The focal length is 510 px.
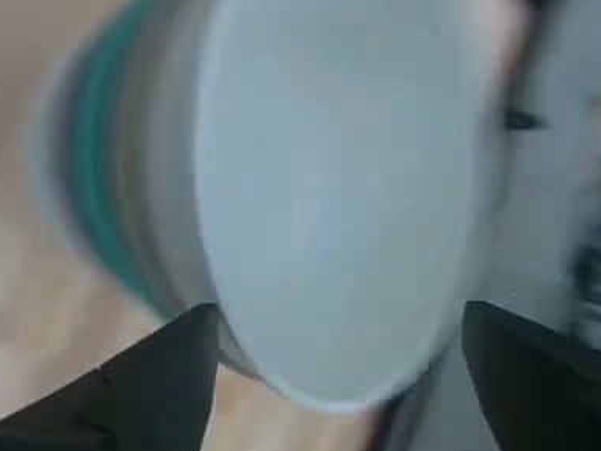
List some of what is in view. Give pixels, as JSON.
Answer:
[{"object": "white bowl", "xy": [338, 168]}]

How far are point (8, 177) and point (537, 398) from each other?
0.313 metres

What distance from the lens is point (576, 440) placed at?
7.1 centimetres

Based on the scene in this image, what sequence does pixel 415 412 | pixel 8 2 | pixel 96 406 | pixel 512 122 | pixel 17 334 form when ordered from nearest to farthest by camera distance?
1. pixel 96 406
2. pixel 8 2
3. pixel 17 334
4. pixel 415 412
5. pixel 512 122

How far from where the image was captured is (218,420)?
41.9cm

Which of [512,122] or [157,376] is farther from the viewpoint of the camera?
[512,122]

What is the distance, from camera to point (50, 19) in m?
0.304

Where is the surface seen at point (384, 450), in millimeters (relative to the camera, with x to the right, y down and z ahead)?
(90, 243, 546)

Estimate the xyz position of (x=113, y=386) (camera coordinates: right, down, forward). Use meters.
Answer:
(-0.025, 0.022, 0.067)

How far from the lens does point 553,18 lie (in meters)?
0.626

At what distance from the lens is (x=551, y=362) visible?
3.01 inches

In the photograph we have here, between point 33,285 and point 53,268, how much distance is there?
0.016 meters

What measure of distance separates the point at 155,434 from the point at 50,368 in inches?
12.04

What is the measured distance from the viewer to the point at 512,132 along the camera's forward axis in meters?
0.606

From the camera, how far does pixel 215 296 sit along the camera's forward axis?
0.133 metres

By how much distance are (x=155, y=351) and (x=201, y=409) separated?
1.8cm

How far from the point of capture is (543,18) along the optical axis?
629 millimetres

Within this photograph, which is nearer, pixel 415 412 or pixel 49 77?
pixel 49 77
